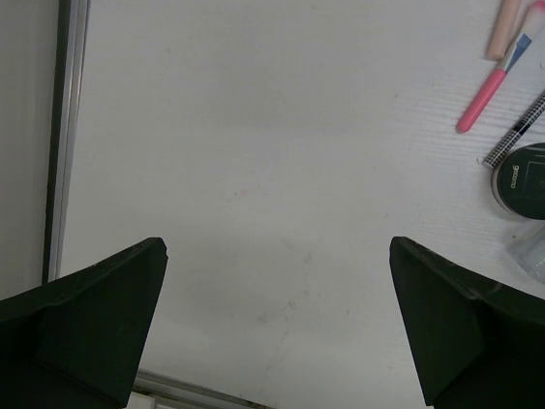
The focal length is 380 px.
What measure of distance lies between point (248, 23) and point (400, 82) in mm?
160

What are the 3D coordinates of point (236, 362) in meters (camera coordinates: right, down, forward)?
(-0.037, 0.165, 0.395)

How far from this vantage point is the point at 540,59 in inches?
12.19

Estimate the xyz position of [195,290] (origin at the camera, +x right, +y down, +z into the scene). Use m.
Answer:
(-0.081, 0.090, 0.403)

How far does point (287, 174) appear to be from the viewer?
37.2 cm

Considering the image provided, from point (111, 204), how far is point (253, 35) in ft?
0.774

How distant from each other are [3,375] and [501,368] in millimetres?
92

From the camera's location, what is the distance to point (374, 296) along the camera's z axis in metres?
0.355

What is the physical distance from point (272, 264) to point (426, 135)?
0.624 feet

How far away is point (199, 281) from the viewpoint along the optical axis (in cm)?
40.1

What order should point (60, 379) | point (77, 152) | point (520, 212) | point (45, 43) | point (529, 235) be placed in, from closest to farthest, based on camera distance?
point (60, 379) → point (520, 212) → point (529, 235) → point (77, 152) → point (45, 43)

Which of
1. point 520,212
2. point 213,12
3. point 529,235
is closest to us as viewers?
point 520,212

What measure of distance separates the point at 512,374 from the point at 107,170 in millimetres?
428

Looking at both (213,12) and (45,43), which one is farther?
(45,43)

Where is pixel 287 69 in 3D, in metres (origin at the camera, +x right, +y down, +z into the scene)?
(0.014, -0.131, 0.366)

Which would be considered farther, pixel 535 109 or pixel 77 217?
pixel 77 217

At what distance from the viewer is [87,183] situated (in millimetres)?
432

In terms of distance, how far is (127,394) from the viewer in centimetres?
12.0

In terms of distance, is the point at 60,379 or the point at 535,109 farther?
the point at 535,109

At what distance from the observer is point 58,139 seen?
0.470 meters

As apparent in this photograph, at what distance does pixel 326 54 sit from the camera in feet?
1.167

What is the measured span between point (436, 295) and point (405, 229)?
0.256 m

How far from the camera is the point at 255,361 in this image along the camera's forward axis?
0.390m
